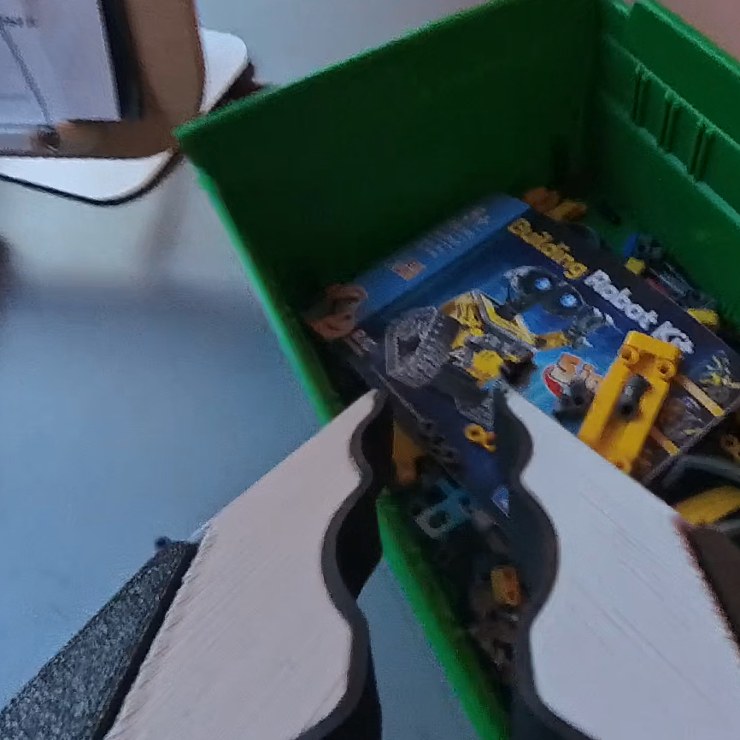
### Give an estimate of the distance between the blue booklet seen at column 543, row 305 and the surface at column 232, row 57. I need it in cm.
Approximately 33.3 cm.

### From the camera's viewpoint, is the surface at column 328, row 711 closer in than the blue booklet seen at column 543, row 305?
Yes.

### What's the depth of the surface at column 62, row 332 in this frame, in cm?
Approximately 41.4 cm.

